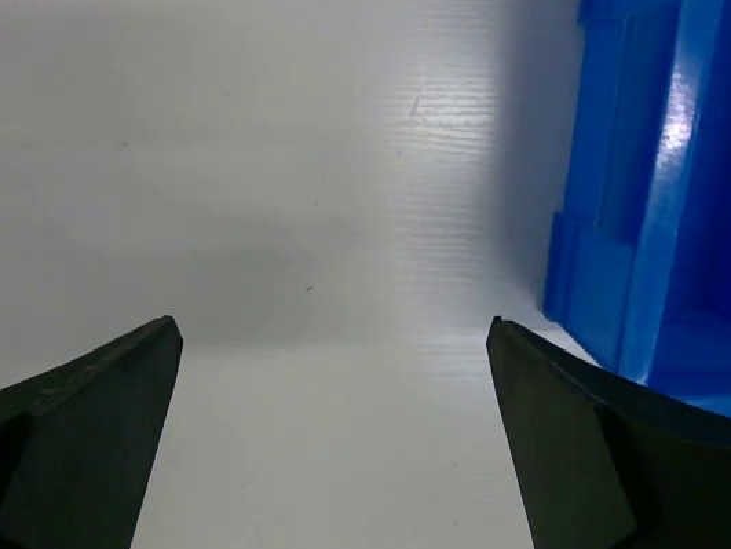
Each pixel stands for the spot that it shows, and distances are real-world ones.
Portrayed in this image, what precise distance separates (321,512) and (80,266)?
0.582ft

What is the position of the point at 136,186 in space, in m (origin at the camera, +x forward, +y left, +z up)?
(0.232, 0.100, 0.038)

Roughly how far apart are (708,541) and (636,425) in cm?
1.6

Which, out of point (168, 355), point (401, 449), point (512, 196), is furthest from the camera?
point (401, 449)

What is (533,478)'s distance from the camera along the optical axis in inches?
4.57

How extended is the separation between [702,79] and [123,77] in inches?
8.26

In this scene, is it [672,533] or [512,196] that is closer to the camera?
[672,533]

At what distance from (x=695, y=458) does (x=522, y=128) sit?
0.652 feet

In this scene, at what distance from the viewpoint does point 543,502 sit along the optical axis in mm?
110

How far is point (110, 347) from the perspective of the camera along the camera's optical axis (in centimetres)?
11.9

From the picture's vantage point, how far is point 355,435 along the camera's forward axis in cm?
28.0

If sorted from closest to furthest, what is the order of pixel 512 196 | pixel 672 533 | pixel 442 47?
1. pixel 672 533
2. pixel 442 47
3. pixel 512 196

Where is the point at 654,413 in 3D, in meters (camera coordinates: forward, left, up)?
(0.081, -0.043, -0.021)

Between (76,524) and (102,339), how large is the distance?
0.574 ft

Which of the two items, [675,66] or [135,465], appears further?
[675,66]

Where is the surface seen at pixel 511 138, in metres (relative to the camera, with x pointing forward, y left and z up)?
(0.239, -0.065, 0.061)

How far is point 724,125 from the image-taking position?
0.783 feet

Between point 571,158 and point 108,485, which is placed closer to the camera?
point 108,485

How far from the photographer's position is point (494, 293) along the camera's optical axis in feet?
0.858

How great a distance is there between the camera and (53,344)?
9.90 inches

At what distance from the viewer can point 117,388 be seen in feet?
0.363

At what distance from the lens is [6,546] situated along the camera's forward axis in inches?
2.99

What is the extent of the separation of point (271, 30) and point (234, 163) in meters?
0.057
